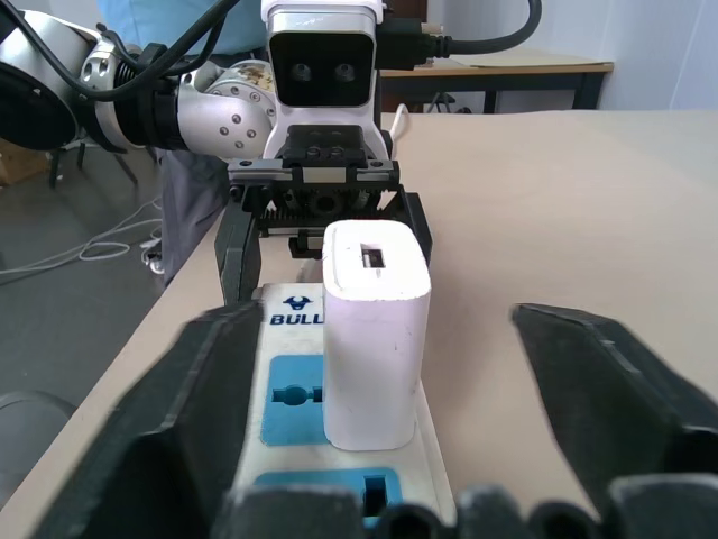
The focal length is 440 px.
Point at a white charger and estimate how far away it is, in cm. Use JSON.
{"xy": [377, 283], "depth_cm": 9.8}
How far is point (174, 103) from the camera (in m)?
0.274
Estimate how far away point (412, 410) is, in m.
0.106
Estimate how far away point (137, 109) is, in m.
0.273
